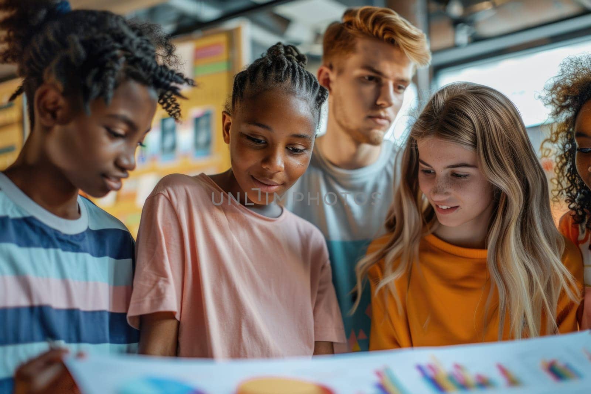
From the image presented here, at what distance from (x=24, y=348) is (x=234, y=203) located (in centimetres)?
40

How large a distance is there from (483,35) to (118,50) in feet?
8.83

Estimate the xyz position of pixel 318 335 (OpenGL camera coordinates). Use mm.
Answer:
(43, -261, -1011)

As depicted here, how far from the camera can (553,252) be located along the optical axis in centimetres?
103

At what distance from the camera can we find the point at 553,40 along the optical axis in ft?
8.52

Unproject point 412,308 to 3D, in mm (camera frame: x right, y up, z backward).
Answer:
(236, -225, -1080)

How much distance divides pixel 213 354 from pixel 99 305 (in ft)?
0.64

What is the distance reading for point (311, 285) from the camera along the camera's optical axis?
3.38 feet

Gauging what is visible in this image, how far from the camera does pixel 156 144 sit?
153 cm

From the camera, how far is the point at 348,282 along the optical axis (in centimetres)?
115

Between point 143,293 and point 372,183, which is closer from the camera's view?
point 143,293

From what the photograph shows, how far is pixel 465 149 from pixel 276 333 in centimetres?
49

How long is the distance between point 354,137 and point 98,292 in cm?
70

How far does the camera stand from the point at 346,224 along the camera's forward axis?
47.7 inches

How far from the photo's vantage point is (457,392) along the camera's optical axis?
2.22ft

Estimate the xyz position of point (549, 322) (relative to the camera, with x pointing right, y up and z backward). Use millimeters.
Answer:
(468, -232, -991)

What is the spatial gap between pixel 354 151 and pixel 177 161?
1.92ft

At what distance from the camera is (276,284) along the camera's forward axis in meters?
0.95

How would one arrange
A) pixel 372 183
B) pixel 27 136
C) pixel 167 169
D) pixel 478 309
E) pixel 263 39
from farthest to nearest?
1. pixel 263 39
2. pixel 167 169
3. pixel 372 183
4. pixel 478 309
5. pixel 27 136

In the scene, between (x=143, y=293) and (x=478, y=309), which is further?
(x=478, y=309)

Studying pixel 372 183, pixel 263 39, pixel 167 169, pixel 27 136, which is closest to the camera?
pixel 27 136

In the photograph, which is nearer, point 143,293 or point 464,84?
point 143,293

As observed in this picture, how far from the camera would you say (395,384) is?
27.0 inches
